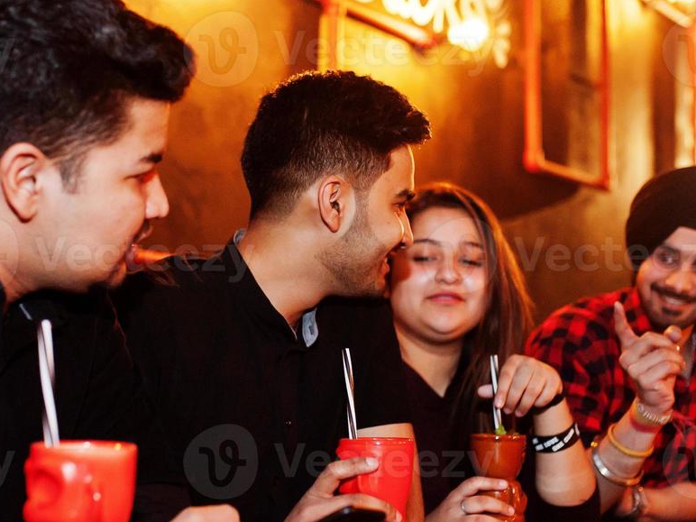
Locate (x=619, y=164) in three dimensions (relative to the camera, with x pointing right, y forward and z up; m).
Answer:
(1.35, 5.22, 0.48)

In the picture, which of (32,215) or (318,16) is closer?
(32,215)

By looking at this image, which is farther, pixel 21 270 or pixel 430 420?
pixel 430 420

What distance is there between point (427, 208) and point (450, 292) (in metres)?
0.21

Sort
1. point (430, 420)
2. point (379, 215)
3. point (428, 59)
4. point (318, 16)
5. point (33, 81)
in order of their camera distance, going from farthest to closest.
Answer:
point (428, 59), point (318, 16), point (430, 420), point (379, 215), point (33, 81)

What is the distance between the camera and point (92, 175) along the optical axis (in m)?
1.18

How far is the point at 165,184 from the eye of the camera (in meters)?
2.65

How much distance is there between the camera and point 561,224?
186 inches

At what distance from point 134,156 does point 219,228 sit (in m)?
1.63

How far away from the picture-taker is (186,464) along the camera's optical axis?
1.62m

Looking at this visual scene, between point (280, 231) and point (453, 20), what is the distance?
8.15ft

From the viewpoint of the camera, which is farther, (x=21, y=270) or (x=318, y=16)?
(x=318, y=16)

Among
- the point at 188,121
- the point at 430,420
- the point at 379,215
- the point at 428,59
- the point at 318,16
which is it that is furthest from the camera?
the point at 428,59

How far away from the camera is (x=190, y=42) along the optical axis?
8.94ft

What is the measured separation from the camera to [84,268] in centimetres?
121

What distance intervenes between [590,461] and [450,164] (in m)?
2.16

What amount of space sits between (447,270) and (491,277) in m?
0.14

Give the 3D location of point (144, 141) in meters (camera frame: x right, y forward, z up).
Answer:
(-0.24, 1.22, 0.14)

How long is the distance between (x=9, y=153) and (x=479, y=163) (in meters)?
3.17

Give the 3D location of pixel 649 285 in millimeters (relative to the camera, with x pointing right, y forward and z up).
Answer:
(780, 2708, -64)

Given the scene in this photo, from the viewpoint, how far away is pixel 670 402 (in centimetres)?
196

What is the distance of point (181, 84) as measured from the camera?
1253 millimetres

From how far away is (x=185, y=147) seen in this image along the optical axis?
8.90 feet
